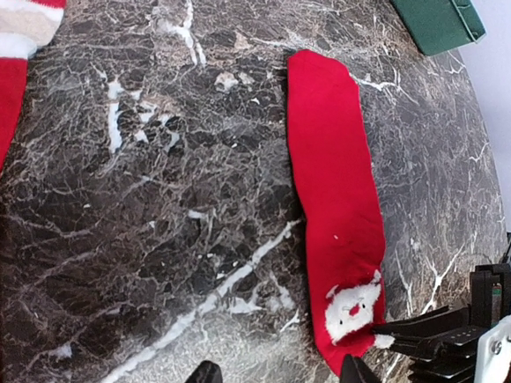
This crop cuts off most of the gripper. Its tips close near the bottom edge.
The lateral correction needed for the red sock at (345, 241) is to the right.
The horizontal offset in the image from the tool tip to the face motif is 4.8 cm right.
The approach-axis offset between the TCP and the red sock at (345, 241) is 11.0 cm.
